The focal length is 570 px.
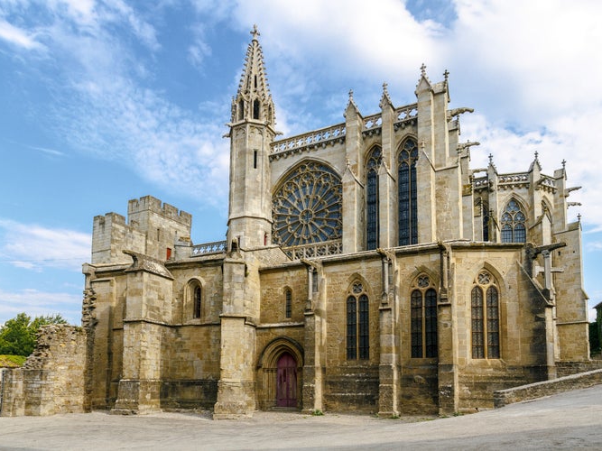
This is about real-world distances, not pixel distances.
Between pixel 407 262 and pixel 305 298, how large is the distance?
4.65m

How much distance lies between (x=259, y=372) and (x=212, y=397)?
6.89 ft

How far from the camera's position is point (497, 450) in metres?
8.00

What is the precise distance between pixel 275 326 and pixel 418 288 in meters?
6.20

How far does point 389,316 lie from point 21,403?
1401cm

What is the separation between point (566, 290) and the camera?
102 ft

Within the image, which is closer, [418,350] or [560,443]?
[560,443]

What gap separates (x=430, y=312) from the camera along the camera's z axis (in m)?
20.8

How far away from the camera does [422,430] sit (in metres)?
12.1

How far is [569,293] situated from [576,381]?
16.4 m

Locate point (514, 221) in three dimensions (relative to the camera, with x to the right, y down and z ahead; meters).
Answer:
(12.73, -0.24, 34.04)

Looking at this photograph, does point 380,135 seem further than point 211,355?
Yes

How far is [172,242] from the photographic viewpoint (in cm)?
3955

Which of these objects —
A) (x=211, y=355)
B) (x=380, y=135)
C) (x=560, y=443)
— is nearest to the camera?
(x=560, y=443)

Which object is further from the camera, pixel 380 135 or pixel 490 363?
pixel 380 135

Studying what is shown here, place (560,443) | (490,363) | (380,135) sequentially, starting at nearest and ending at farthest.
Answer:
(560,443) < (490,363) < (380,135)

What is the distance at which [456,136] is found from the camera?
2918cm

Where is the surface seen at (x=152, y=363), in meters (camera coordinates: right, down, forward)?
(-6.01, 5.59, 23.12)

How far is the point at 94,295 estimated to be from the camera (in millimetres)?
25573

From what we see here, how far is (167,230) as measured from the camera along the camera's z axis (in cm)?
3903

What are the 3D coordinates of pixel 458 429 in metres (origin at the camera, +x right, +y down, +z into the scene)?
(3.16, 4.11, 11.46)

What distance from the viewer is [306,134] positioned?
32311 mm

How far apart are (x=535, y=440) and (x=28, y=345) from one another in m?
55.3
